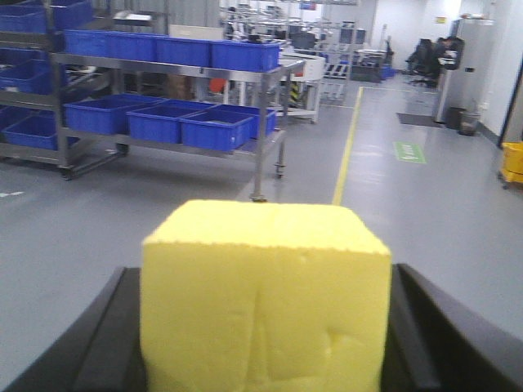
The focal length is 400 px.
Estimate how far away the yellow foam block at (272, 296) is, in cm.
7.9
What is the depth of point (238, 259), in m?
0.076
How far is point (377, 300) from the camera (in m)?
0.080
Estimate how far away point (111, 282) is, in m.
0.097
